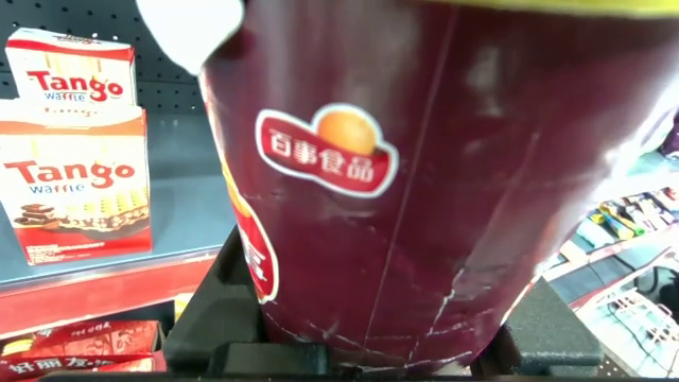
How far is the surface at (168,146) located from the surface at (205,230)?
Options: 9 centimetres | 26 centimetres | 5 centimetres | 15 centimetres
15 centimetres
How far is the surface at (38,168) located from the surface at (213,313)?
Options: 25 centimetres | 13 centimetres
25 centimetres
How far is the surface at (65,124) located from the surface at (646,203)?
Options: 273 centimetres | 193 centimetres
193 centimetres
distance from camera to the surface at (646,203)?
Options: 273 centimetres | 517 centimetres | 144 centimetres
144 centimetres
